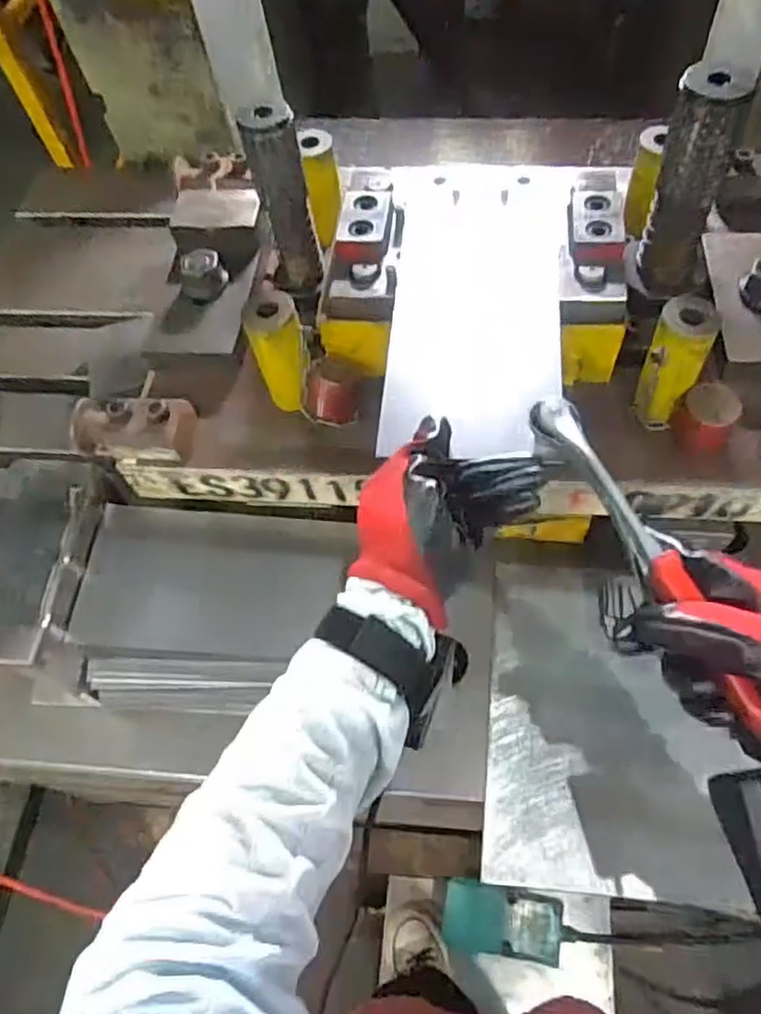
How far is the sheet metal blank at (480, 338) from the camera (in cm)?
49.8
